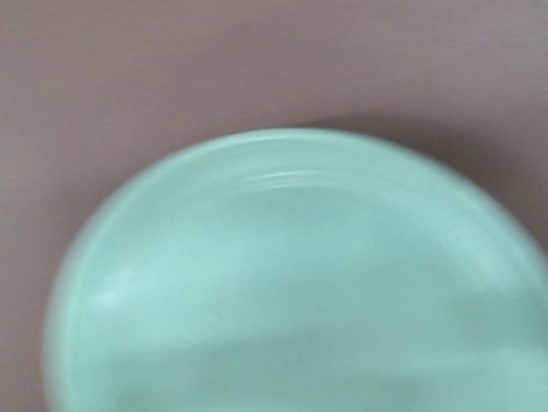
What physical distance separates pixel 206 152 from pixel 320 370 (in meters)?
0.094

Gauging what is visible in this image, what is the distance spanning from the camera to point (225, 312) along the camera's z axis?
24.4 centimetres

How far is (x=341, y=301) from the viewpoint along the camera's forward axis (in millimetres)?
230

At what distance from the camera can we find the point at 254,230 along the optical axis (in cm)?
23.4

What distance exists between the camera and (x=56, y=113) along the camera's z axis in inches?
9.98

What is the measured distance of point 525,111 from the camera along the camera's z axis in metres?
0.204

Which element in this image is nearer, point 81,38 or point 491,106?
point 491,106

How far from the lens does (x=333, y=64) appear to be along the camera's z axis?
219mm

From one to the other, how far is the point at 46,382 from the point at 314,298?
13.3cm

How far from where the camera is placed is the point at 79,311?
0.794 ft

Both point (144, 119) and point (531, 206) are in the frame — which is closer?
point (531, 206)

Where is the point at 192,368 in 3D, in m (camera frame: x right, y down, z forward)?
(-0.033, 0.067, 0.251)

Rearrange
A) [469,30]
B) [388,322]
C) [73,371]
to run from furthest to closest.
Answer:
[73,371] > [388,322] > [469,30]

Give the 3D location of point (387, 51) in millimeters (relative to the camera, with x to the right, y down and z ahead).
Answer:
(39, -53, 213)

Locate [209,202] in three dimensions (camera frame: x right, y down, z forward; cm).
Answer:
(-2.4, -0.1, 23.6)

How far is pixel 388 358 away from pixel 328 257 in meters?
0.045

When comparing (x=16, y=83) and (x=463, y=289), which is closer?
(x=463, y=289)

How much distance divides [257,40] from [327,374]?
12.8 centimetres

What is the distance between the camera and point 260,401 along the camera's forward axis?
246mm

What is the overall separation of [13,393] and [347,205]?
180 mm

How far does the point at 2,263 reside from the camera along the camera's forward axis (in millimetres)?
274

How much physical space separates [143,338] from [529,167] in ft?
0.536

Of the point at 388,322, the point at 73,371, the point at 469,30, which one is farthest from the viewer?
the point at 73,371
